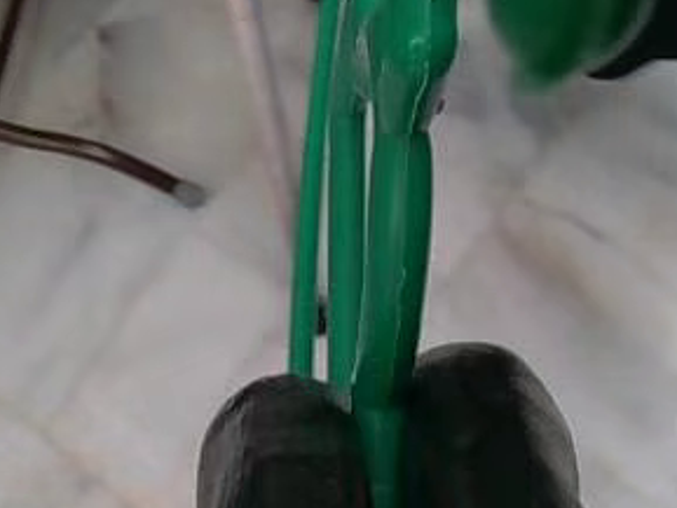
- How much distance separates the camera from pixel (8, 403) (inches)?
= 36
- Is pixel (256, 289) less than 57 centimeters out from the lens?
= No
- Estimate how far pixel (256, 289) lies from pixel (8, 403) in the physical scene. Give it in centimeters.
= 27
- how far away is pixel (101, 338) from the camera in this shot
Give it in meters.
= 0.93
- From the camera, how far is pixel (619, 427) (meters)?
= 0.79
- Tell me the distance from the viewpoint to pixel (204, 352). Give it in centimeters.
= 90
